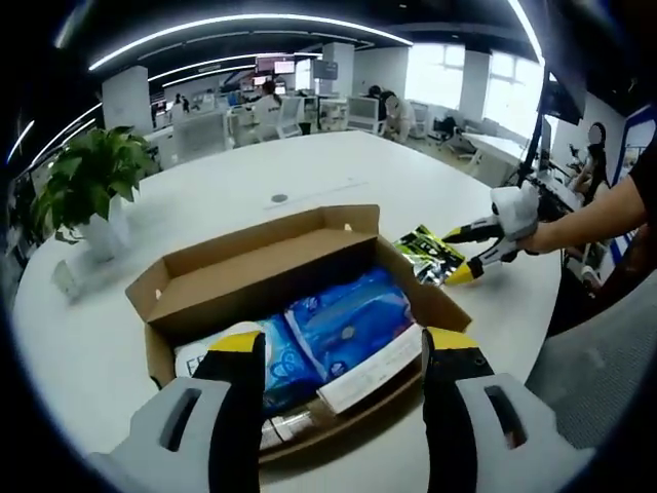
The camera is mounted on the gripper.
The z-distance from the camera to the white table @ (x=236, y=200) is 493 mm.
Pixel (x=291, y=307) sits 228 mm from the camera.
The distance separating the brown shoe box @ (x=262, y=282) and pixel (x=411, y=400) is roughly 209 mm.
